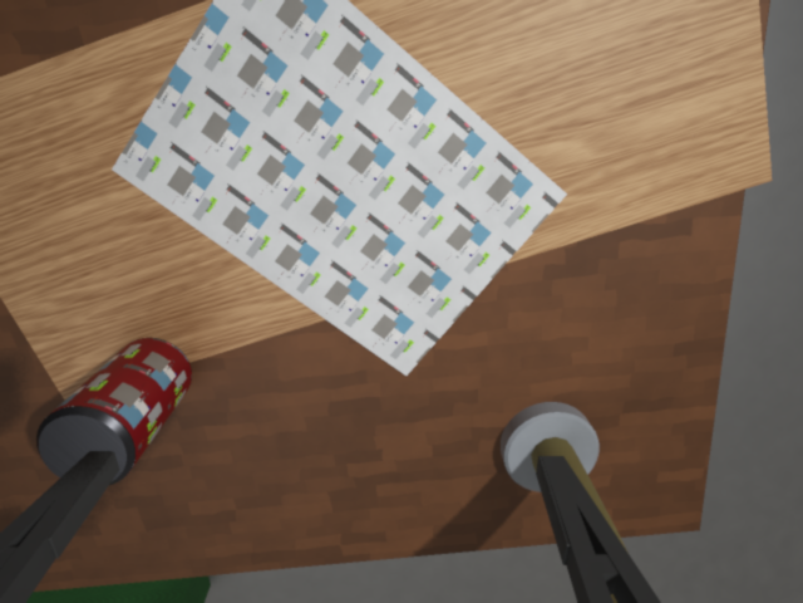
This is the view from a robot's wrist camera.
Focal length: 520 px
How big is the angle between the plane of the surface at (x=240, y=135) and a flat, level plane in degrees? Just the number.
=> 0
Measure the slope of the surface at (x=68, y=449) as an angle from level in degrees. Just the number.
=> 0
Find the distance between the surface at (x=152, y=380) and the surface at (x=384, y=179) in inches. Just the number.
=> 9.5
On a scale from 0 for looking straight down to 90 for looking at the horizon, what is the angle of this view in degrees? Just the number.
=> 20
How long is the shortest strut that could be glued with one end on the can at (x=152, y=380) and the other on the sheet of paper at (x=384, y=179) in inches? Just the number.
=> 3.9
